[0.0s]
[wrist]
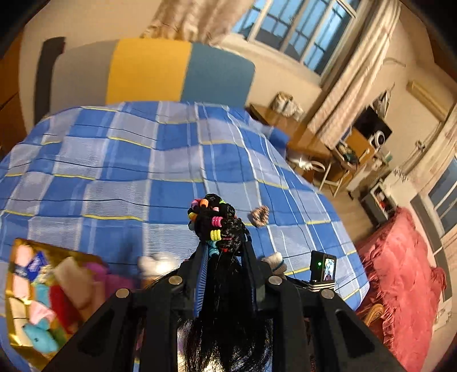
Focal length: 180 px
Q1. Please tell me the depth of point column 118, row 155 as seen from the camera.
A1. 47.9 cm

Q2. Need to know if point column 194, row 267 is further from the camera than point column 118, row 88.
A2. No

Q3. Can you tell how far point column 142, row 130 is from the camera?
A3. 57.0 cm

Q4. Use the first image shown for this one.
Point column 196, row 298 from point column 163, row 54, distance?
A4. 92.2 cm

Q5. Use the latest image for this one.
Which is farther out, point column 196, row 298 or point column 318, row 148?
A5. Point column 318, row 148

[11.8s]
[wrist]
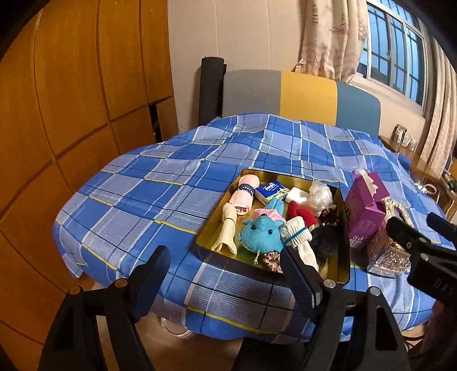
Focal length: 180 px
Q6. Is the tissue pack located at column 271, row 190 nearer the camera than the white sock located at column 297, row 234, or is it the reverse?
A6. The white sock

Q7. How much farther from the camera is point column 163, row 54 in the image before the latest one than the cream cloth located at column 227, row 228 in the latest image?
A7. 24.7 cm

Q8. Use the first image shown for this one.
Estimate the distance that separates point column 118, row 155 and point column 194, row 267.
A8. 54.2 cm

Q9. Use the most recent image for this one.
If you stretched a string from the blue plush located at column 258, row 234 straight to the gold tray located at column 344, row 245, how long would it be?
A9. 17.6 cm

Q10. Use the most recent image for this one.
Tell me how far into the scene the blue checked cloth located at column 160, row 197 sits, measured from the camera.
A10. 48.6 cm

